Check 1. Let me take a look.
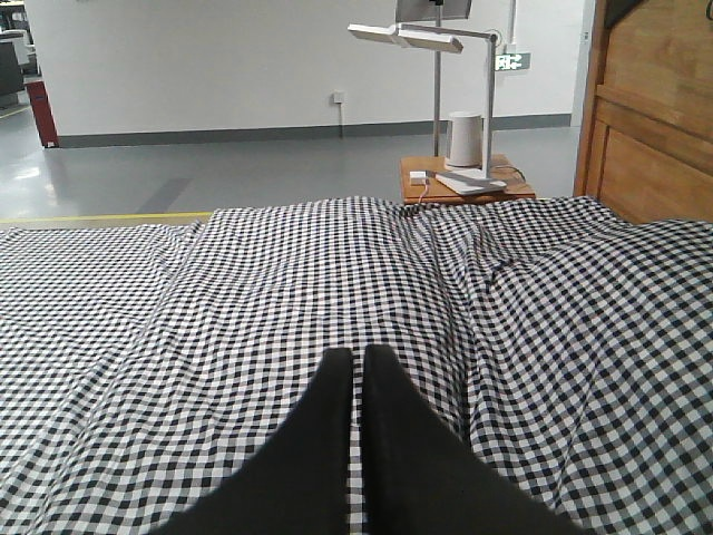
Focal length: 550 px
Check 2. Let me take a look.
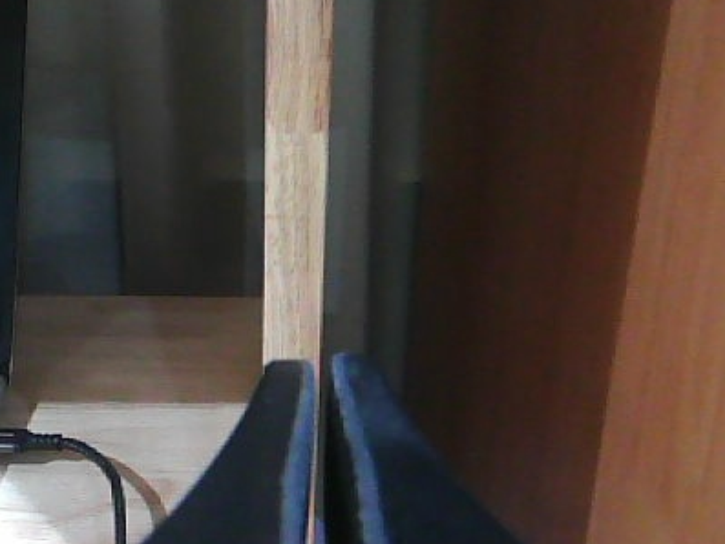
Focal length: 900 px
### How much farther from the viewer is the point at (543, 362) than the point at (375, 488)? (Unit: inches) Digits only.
16.0

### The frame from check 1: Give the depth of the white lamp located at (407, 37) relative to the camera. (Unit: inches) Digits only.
51.0

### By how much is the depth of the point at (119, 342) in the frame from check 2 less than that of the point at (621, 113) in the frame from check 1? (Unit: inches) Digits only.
29.4

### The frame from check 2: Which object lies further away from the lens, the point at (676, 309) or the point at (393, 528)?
point at (676, 309)

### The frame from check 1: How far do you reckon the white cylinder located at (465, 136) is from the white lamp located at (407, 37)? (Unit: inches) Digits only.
24.5

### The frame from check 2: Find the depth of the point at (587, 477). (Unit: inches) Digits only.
17.2

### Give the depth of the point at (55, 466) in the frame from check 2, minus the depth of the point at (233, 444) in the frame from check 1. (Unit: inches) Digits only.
-8.2

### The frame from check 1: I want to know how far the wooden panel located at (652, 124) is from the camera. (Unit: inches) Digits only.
44.5

